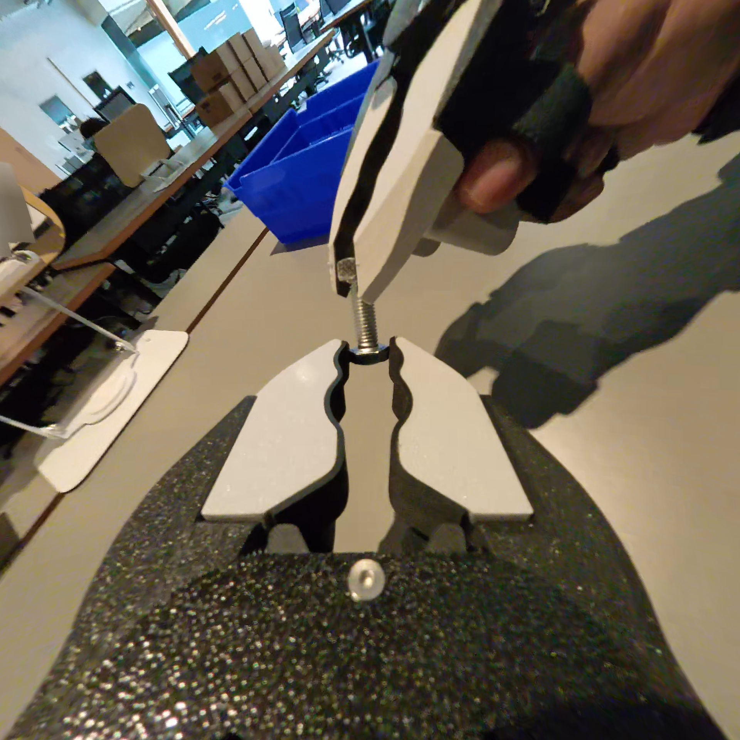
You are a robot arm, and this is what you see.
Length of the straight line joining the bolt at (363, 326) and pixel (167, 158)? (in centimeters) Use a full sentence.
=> A string stretched from the bolt at (363, 326) to pixel (167, 158) would measure 218 cm.
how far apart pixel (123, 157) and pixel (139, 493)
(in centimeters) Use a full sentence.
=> The segment joining pixel (123, 157) and pixel (139, 493) has a length of 190 cm.
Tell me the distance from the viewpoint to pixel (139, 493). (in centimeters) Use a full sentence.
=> The range from the camera to pixel (139, 493) is 29 cm.
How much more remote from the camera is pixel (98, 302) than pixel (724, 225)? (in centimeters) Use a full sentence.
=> The extra depth of pixel (98, 302) over pixel (724, 225) is 120 cm.
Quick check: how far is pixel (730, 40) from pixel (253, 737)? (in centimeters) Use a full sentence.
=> From pixel (730, 40) to pixel (253, 737) it is 21 cm.
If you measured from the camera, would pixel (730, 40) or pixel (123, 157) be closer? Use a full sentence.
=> Between pixel (730, 40) and pixel (123, 157), the lens is nearest to pixel (730, 40).
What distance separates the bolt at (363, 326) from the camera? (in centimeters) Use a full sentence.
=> From where the picture was taken, the bolt at (363, 326) is about 13 cm away.
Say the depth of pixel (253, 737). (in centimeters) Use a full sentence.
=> As far as I can tell, pixel (253, 737) is 4 cm from the camera.
